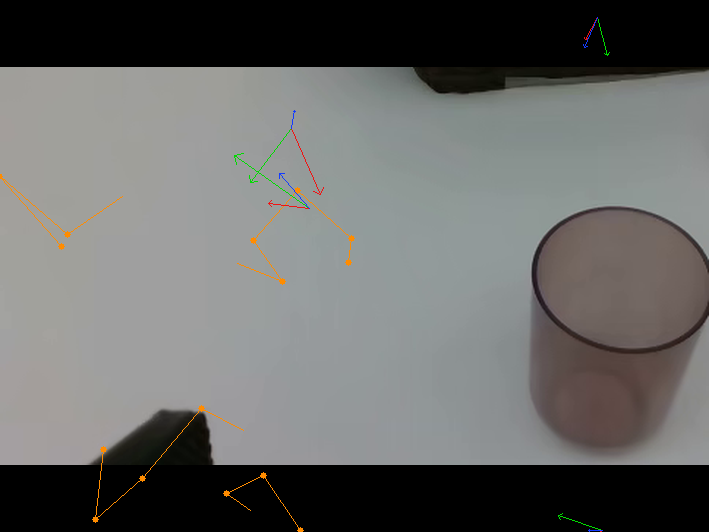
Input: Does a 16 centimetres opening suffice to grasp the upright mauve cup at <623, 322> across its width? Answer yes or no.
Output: yes
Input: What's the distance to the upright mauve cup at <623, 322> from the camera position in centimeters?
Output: In camera coordinates, the upright mauve cup at <623, 322> has a depth of 39.4 centimetres.
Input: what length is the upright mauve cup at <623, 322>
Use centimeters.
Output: Tip to tip, the upright mauve cup at <623, 322> measures about 10.3 centimetres.
